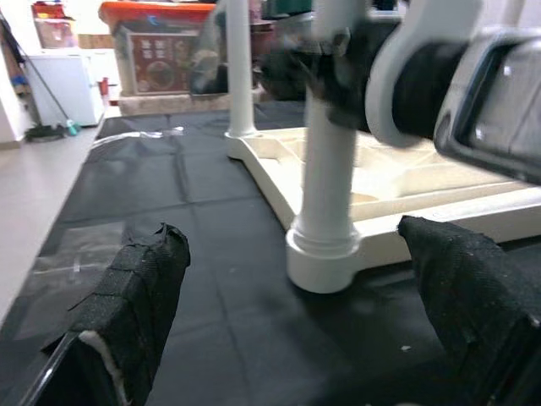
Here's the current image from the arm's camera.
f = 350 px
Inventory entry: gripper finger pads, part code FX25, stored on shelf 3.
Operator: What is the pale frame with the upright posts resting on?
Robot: It is resting on the table's dark covering.
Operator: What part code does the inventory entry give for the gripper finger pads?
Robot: FX25.
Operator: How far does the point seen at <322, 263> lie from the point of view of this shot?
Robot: ~24 centimeters
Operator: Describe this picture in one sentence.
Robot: Two dark, textured gripper fingers reach over a covered table towards a pale plastic frame with upright posts, with another piece of robotic equipment at the upper right and a room behind.
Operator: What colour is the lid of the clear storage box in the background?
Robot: Orange-red.
